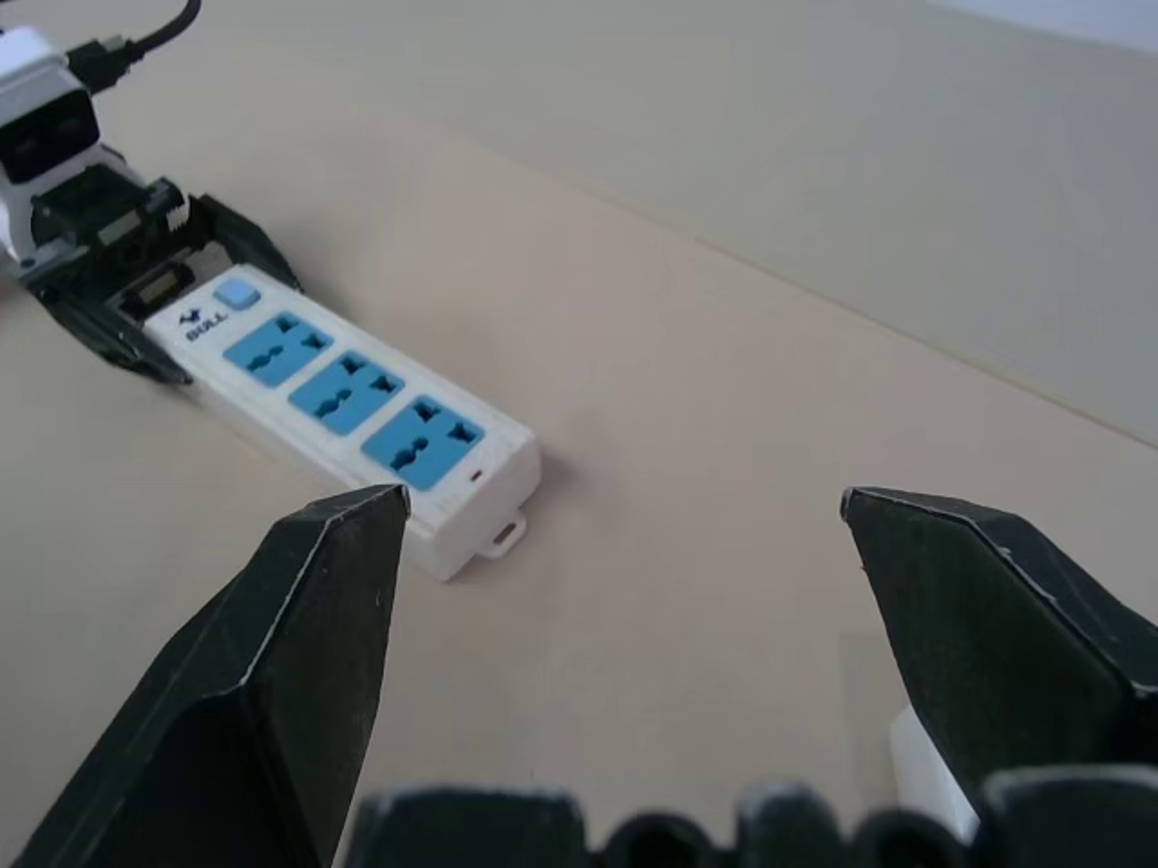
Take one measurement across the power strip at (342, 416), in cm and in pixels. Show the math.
True span ≈ 5.5 cm
Edge pixels: (308, 464), (392, 349)
Span in the image = √((392 − 308)² + (464 − 349)²) = 142 px
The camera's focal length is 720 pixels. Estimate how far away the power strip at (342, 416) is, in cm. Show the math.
Depth = focal length × true span / span in the image = 720 × 5.5 / 142 = 27.9 cm
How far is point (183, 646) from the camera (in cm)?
6.2
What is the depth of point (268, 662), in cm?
6.0
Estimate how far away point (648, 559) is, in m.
0.258
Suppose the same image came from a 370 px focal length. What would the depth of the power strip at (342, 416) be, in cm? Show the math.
Depth = focal length × true span / span in the image = 370 × 5.5 / 142 = 14.3 cm
